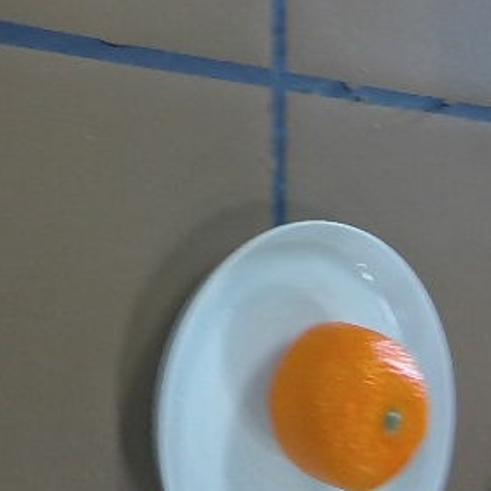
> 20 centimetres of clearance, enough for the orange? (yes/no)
Yes
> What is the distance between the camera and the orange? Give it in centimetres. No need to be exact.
About 37 centimetres
